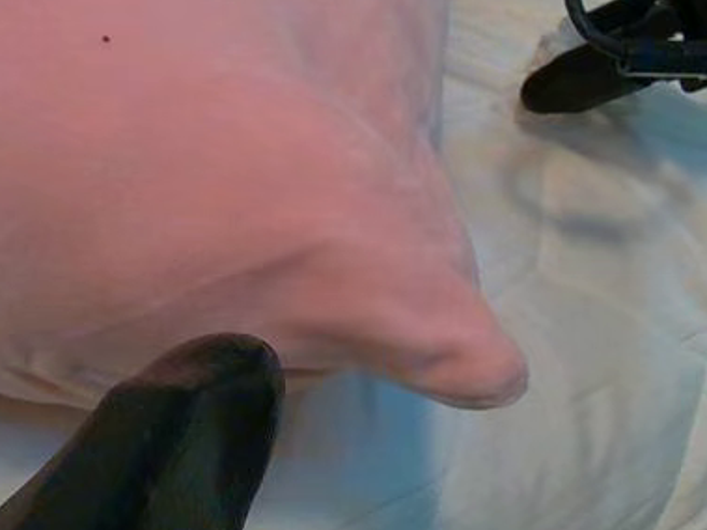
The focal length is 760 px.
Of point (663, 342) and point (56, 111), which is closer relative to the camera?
point (56, 111)

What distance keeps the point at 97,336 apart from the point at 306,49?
0.079 meters

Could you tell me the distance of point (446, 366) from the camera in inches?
6.36

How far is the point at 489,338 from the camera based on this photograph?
6.46 inches

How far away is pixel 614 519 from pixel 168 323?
19.7 cm

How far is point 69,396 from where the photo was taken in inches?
7.42

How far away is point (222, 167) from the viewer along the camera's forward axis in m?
0.159

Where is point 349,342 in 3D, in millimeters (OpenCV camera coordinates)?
(-1, 16, 161)

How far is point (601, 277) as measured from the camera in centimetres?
32.0

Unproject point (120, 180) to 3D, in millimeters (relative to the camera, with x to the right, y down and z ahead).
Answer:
(-45, -16, 157)

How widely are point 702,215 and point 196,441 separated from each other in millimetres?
331

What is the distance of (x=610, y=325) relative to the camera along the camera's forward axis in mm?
307

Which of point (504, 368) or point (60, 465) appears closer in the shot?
point (60, 465)

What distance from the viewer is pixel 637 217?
342 millimetres

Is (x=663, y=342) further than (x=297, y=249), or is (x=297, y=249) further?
(x=663, y=342)

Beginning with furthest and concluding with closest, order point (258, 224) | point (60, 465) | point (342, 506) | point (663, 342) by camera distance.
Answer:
1. point (663, 342)
2. point (342, 506)
3. point (258, 224)
4. point (60, 465)

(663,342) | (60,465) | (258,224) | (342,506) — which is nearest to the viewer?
(60,465)

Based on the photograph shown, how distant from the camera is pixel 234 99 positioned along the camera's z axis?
0.165m

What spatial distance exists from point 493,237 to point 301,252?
0.178 m

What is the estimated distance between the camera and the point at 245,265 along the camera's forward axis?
0.518 ft

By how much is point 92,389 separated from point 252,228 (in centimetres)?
5.8

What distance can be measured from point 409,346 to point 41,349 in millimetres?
79

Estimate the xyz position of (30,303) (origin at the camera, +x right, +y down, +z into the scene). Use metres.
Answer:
(-0.065, 0.008, 0.166)
